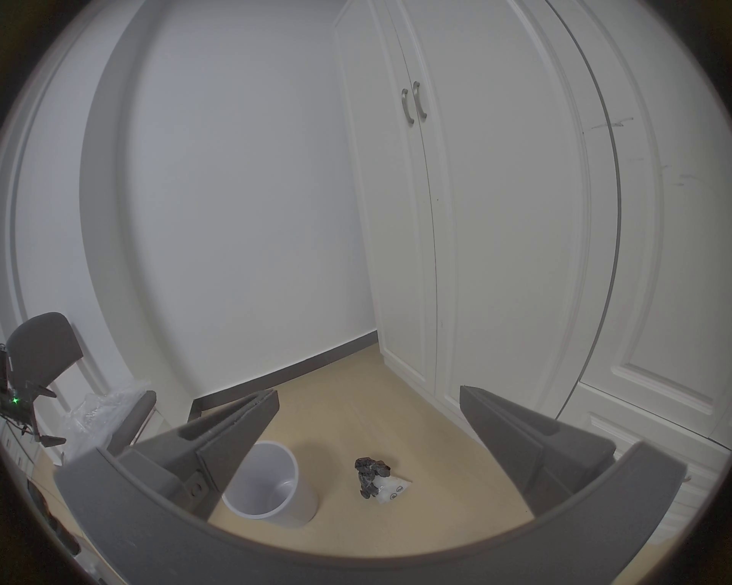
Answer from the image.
The estimated depth of the point at 408,195 from the camera is 52.6 cm.
The distance between the lens and the point at 520,309 is 34.3 cm.
In this image, the depth of the point at 516,154 is roughly 25.1 cm.
The point at 452,392 sits 60.3 cm from the camera.
The range from the camera to the point at 466,280 is 44.7 cm.
